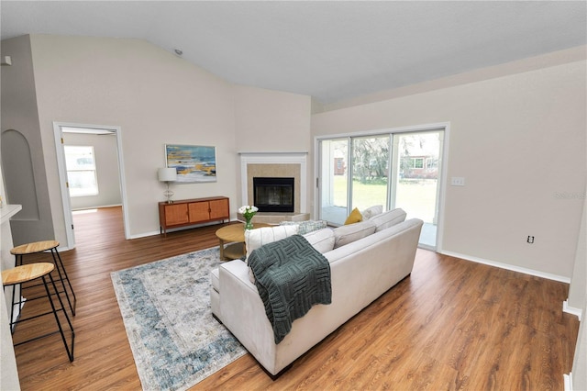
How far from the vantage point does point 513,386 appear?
165cm

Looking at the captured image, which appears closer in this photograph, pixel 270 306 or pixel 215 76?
pixel 270 306

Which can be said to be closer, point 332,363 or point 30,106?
point 332,363

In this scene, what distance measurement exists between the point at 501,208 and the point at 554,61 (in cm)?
190

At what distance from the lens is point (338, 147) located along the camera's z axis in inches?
215

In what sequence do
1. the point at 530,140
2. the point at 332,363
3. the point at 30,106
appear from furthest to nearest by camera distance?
the point at 30,106, the point at 530,140, the point at 332,363

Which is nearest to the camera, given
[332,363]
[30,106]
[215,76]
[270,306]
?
[270,306]

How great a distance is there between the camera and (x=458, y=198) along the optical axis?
377 cm

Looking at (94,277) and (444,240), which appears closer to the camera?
(94,277)

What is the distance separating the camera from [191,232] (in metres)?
5.20

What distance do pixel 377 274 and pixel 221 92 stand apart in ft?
17.0

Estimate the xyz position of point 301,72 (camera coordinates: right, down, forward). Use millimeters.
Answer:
(147, -2319, 4652)

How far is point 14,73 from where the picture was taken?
149 inches

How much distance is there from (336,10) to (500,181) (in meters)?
3.10

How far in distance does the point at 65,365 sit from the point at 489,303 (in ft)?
12.5

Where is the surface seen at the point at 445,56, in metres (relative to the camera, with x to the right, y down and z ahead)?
(2.13, -1.95, 3.48)

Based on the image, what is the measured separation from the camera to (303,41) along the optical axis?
148 inches

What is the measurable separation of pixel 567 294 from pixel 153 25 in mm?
6850

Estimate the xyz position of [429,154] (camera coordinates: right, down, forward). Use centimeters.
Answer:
(225, -67, 409)

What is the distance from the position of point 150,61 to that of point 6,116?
238 centimetres

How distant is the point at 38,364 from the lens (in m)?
1.82

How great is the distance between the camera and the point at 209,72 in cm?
547

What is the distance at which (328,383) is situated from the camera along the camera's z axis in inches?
65.9
